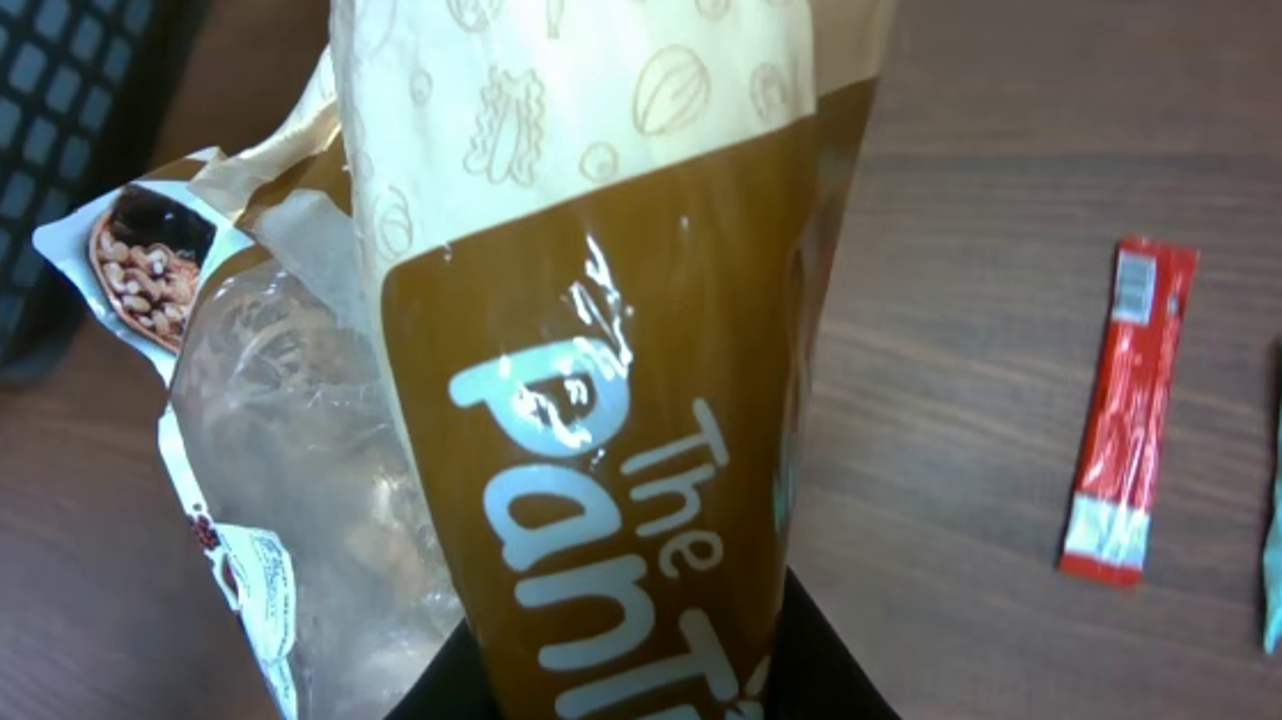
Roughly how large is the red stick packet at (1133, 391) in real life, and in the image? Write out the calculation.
Actual span ≈ 15.7 cm
Edges: (1099, 579), (1160, 243)
Span in pixels = √((1160 − 1099)² + (579 − 243)²) = 341 px
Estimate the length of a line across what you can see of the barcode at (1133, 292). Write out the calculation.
Actual span ≈ 3.2 cm
Edges: (1131, 321), (1138, 255)
Span in pixels = √((1138 − 1131)² + (321 − 255)²) = 66 px
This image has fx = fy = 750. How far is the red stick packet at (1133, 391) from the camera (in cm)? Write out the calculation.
Distance = focal length × actual span / span in pixels = 750 × 15.7 / 341 = 34.5 cm
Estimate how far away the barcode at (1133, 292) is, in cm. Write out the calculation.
Distance = focal length × actual span / span in pixels = 750 × 3.2 / 66 = 36.4 cm
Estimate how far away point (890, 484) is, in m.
0.35
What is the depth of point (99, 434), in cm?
48.4
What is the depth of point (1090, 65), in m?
0.38
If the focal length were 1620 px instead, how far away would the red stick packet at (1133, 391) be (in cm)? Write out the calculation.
Distance = focal length × actual span / span in pixels = 1620 × 15.7 / 341 = 74.6 cm
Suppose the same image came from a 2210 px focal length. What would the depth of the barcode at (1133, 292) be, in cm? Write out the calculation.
Distance = focal length × actual span / span in pixels = 2210 × 3.2 / 66 = 107.2 cm
